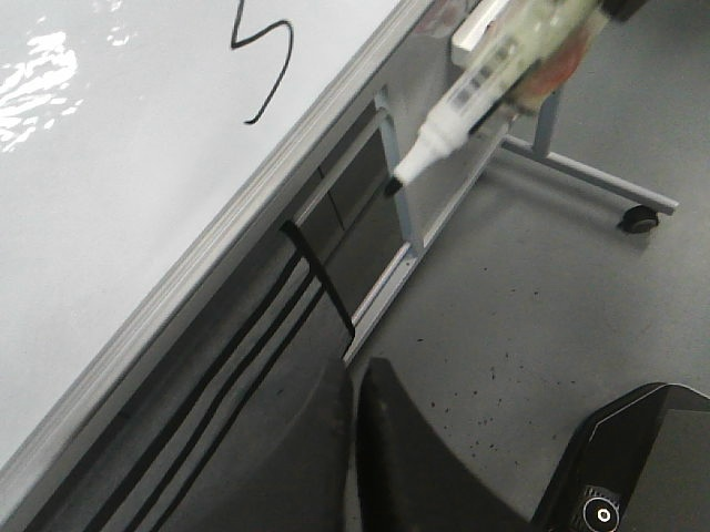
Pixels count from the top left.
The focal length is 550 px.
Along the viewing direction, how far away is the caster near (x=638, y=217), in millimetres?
About 1118 mm.
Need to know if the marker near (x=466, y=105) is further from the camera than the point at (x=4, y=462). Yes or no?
No.
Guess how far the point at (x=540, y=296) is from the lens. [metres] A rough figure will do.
About 1.11 m.
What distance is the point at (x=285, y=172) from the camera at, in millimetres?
About 345 mm.
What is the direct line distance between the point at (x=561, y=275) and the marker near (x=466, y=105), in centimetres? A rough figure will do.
About 105 cm.
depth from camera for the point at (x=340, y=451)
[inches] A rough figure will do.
About 3 in.
